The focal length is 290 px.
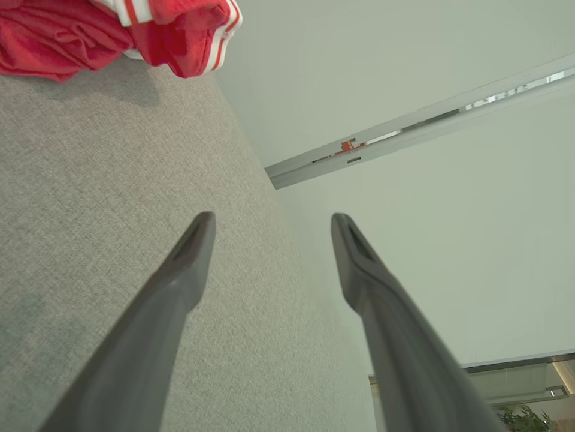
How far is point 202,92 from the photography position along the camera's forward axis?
0.326 meters

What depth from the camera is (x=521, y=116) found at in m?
0.669

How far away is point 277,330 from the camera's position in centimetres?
32.5

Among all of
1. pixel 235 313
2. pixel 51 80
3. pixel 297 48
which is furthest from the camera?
pixel 297 48

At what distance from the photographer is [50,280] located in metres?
0.133

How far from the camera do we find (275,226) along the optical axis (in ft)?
1.364

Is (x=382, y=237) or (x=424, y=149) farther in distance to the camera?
(x=382, y=237)

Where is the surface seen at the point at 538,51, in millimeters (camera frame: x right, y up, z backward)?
(506, 331, -594)

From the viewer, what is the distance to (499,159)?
0.730 metres

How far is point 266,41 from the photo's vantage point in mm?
618

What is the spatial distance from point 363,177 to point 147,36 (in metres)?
0.677

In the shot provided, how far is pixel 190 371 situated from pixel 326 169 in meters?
0.649

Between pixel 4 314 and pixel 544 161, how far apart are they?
0.969 m

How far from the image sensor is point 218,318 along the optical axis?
239 millimetres

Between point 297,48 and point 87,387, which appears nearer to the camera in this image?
point 87,387

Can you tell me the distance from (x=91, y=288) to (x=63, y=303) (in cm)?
1.6

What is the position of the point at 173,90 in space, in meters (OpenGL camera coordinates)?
(-0.108, 0.120, -0.266)

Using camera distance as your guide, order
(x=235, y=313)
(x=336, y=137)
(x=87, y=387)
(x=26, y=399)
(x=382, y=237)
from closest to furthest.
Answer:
(x=87, y=387) < (x=26, y=399) < (x=235, y=313) < (x=336, y=137) < (x=382, y=237)

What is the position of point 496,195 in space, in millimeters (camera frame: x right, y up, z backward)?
(538, 52, -785)

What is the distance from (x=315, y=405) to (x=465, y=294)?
825mm

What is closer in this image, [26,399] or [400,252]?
[26,399]

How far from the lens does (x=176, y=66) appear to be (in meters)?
0.194

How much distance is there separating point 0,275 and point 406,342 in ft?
0.522
